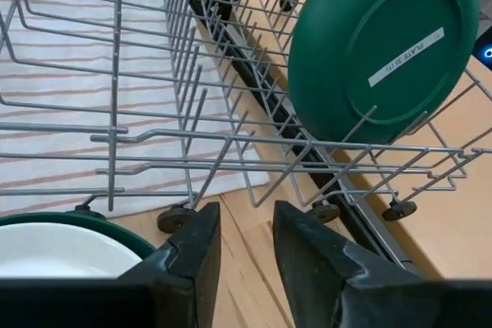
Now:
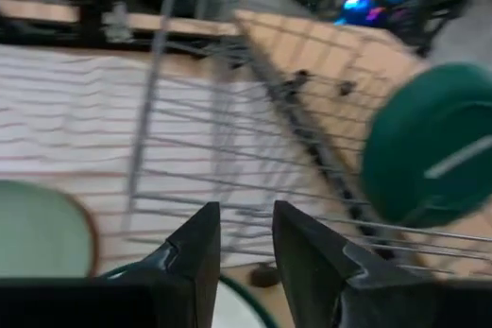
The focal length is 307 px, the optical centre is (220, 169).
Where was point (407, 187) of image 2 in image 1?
[337, 99]
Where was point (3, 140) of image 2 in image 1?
out of view
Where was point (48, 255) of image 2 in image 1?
out of view
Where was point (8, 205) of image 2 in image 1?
out of view
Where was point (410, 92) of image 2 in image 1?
out of view
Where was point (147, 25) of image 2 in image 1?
out of view
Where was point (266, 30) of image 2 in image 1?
out of view
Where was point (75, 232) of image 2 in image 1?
out of view
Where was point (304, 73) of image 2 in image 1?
out of view
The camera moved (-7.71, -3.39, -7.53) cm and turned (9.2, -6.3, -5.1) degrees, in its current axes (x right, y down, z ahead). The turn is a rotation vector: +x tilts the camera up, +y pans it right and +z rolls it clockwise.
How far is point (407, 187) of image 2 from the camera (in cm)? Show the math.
Match in image 1: (337, 99)
Lens distortion: small
Without the rotation = (337, 99) rotated by (-9.2, 6.3, 5.1) degrees = (378, 160)
Shift in x = 378 - 407 = -29 px
Pixels from centre = 378 - 220 = 158 px
Depth = (focal length × move right - pixels from centre × move ahead) / shift = (307 × (-7.71) - 158 × (-7.53)) / (-29) = (-2366.97 - (-1189.74)) / (-29) = -1177.23 / (-29) = 40.6 cm
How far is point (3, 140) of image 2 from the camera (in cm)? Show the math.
Match in image 1: out of view, so can't triangulate
Estimated depth ≈ 44.2 cm
